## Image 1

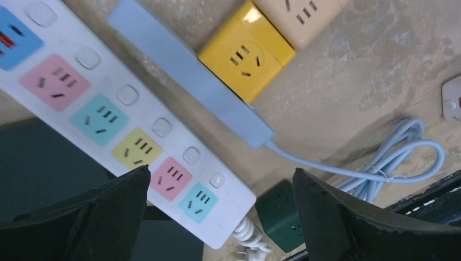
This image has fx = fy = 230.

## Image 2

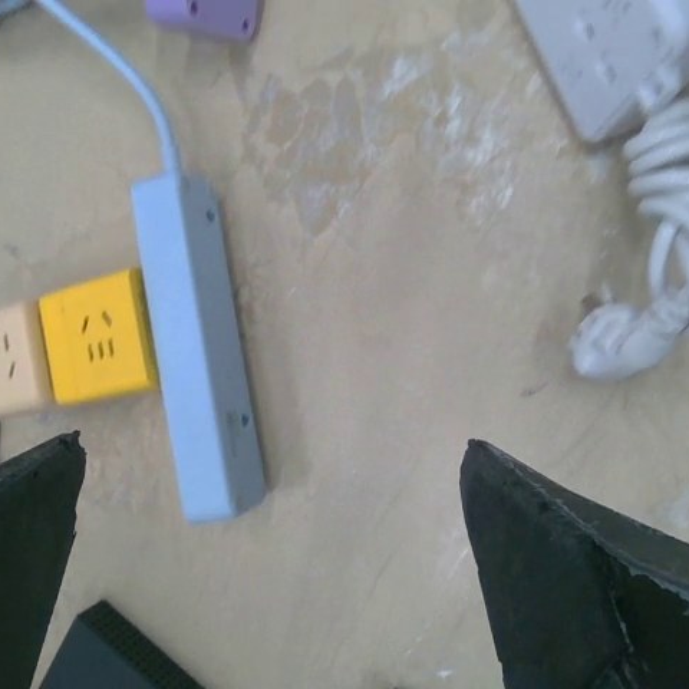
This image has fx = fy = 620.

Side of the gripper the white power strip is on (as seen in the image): right
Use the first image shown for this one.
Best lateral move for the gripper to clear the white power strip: right.
